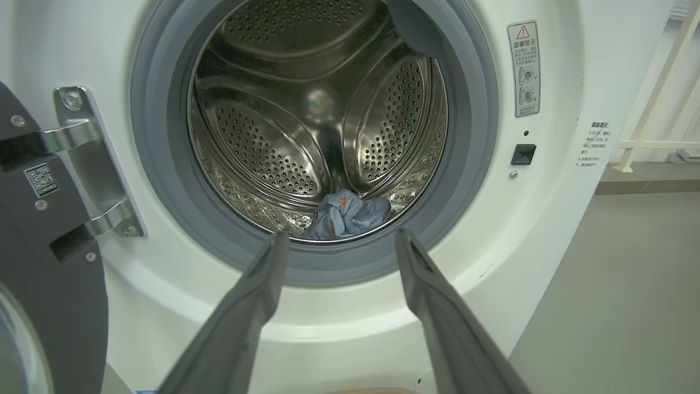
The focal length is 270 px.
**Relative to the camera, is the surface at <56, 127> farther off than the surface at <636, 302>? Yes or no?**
no

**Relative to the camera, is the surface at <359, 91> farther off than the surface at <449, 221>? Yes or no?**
yes

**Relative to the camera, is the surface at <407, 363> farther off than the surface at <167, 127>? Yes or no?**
yes

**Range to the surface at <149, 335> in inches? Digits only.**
12

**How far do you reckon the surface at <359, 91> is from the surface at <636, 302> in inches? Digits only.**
35

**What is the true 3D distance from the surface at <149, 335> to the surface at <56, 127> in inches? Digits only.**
9

